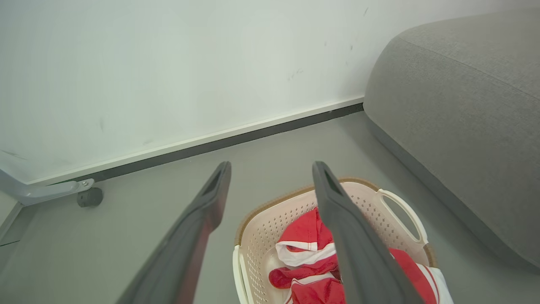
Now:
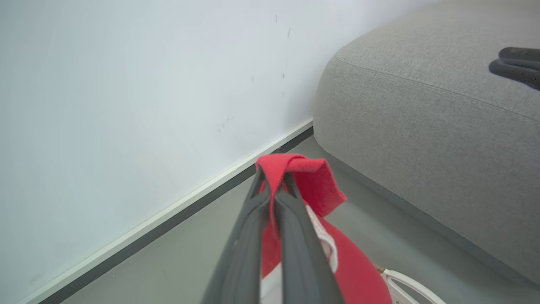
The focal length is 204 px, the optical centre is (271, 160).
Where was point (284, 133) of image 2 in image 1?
[338, 99]
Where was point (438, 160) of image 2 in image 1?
[452, 124]
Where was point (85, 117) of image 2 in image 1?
[209, 42]
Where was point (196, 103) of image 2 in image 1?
[278, 52]
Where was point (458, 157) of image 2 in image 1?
[468, 122]
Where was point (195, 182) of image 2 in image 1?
[259, 115]
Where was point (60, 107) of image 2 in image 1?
[199, 32]
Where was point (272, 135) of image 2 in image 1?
[328, 97]
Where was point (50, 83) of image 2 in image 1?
[198, 15]
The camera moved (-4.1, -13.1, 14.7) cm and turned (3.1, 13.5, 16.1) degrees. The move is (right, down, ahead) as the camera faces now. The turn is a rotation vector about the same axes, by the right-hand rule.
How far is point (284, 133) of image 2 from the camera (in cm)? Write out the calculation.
In image 1: (338, 99)
Lens distortion: small
With the camera's turn undone = (338, 99) rotated by (-3.1, -13.5, -16.1) degrees = (271, 104)
Parallax in y = 104 - 133 = -29 px
Pixels from centre = 104 - 160 = -56 px
Depth = (focal length * move down - pixels from centre * move ahead) / parallax = (204 * (-13.1) - (-56) * 14.7) / (-29) = (-2672.4 - (-823.2)) / (-29) = -1849.2 / (-29) = 63.8 cm
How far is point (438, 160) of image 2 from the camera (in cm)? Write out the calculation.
In image 1: (452, 124)
Lens distortion: too large to triangulate
Depth by eye: about 31.9 cm
